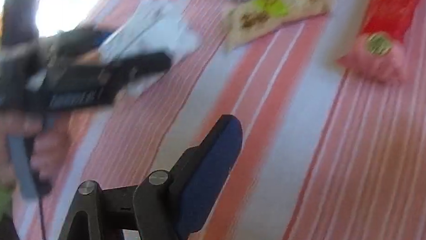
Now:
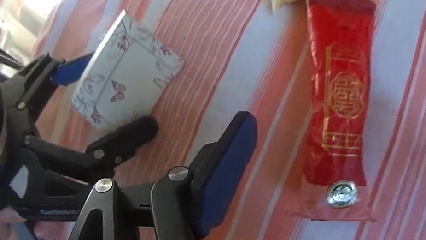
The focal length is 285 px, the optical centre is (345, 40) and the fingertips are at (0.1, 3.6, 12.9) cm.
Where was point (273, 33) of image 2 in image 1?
[226, 71]
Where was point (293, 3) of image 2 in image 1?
[243, 45]
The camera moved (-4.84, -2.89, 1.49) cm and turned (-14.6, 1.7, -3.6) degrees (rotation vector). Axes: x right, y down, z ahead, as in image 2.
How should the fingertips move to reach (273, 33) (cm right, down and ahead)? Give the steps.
Same point in image 1: (226, 71)
Lens distortion: too large to triangulate
Depth ≈ 18.0 cm
Right of the camera = (x - centre x) * depth / focal length = (273 - 345) * 18.0 / 285 = -4.5 cm
Down from the camera = (y - centre y) * depth / focal length = (33 - 40) * 18.0 / 285 = -0.4 cm
From the fingertips = (right, down, depth) - fingertips = (-4.5, -0.4, 18.0) - (0.1, 3.6, 12.9) = (-4.6, -4.0, 5.1) cm
Between the fingers? no
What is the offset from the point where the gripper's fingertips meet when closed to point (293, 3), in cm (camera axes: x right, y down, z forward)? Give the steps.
Same point in image 1: (243, 45)
Lens distortion: small
With the camera's turn undone = (243, 45) rotated by (14.6, -1.7, 3.6) degrees = (232, -36)
Shift in x = 232 - 293 = -61 px
Pixels from centre = 232 - 345 = -113 px
Depth = (focal length * move right - pixels from centre * move ahead) / shift = (285 * (-4.84) - (-113) * 1.49) / (-61) = (-1379.4 - (-168.37)) / (-61) = -1211.03 / (-61) = 19.9 cm
Right of the camera = (x - centre x) * depth / focal length = (293 - 345) * 19.9 / 285 = -3.6 cm
Down from the camera = (y - centre y) * depth / focal length = (3 - 40) * 19.9 / 285 = -2.6 cm
From the fingertips = (right, down, depth) - fingertips = (-3.6, -2.6, 19.9) - (0.1, 3.6, 12.9) = (-3.7, -6.2, 7.0) cm
Between the fingers? no
